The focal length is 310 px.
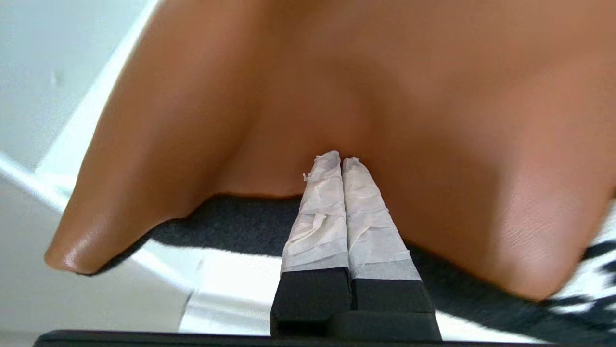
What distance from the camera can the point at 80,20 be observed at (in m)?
0.191

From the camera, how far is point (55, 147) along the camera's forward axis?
185mm

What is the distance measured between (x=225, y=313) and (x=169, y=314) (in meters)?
0.103

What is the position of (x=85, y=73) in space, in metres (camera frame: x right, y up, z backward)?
(-0.144, 0.067, -0.199)

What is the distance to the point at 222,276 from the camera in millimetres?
579

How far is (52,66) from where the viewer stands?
0.182m

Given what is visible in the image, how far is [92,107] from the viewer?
0.654 feet

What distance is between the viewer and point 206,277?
1.884ft

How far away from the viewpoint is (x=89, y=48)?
0.198m

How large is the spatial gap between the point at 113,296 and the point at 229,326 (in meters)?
0.259

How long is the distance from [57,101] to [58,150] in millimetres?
30

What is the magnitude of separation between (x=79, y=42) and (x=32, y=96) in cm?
4.4

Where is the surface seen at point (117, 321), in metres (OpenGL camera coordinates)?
(-0.225, -0.168, -0.361)

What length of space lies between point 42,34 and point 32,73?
23mm

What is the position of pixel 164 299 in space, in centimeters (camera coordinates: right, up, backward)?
(-22.0, -18.4, -46.9)

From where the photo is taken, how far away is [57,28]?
181 mm

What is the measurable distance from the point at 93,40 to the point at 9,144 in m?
0.080

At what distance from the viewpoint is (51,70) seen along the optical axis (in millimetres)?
182
